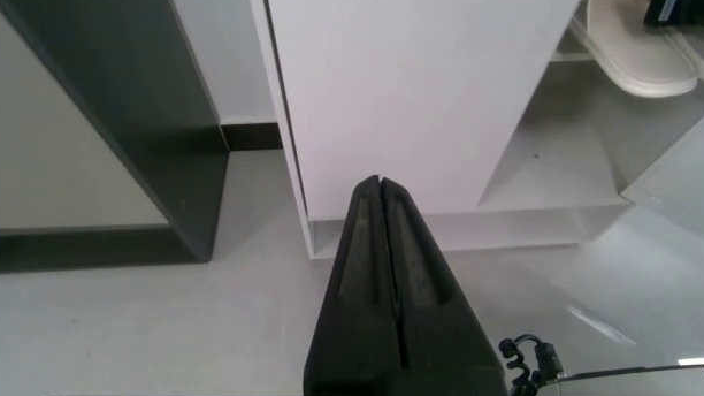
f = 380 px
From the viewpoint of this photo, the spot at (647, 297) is 58.1 centimetres away.
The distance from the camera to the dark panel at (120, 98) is 38.2 centimetres.
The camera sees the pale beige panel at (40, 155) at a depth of 37.8 centimetres.
